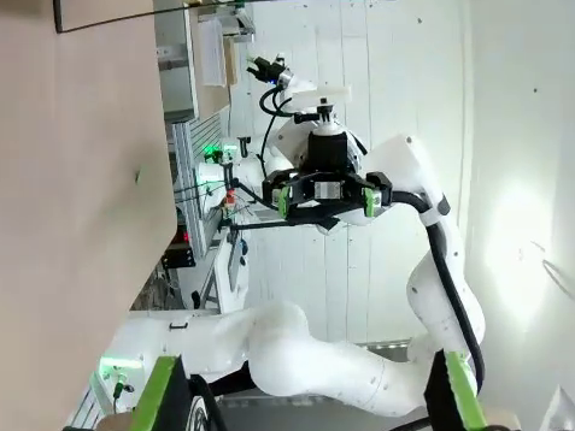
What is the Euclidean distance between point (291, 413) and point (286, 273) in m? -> 0.99 metres
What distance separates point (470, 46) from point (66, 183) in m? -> 3.21 metres
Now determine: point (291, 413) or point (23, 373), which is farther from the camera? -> point (291, 413)
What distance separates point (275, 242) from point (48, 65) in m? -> 2.41 metres
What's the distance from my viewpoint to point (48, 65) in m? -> 0.40 metres
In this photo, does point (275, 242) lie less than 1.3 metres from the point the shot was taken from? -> no
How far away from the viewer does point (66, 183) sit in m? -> 0.45 metres
